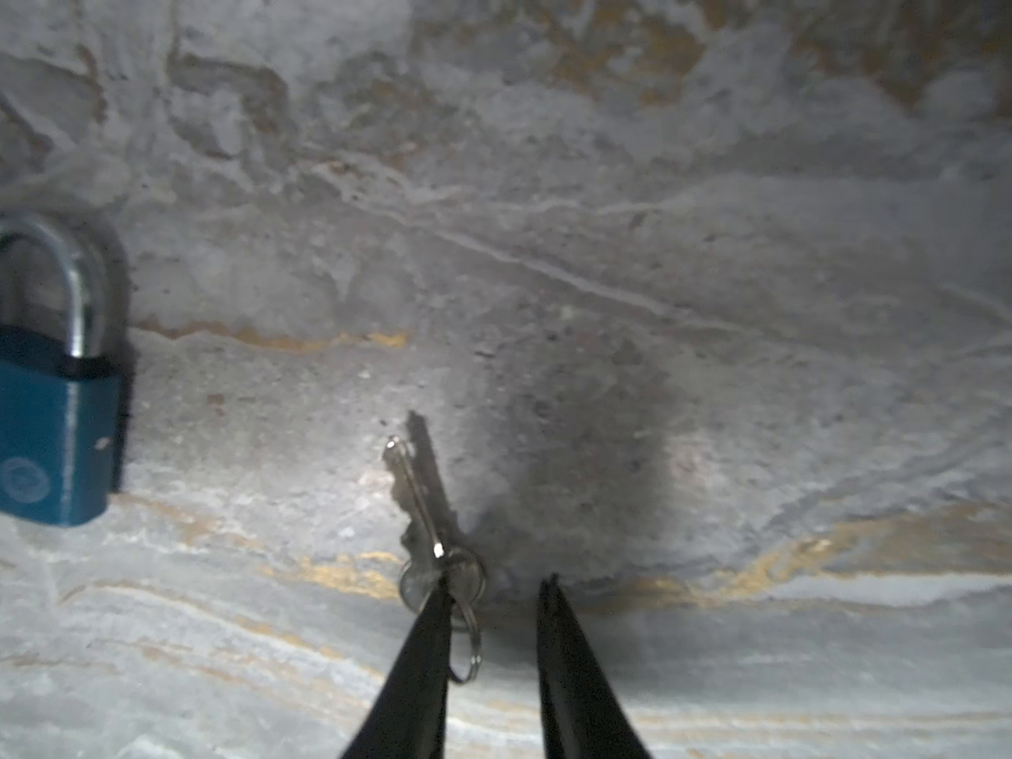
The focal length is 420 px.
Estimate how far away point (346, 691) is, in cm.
11.0
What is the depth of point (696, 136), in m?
0.07
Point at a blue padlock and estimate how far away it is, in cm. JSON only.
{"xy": [24, 391], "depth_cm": 8.8}
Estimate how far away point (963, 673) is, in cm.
8.6
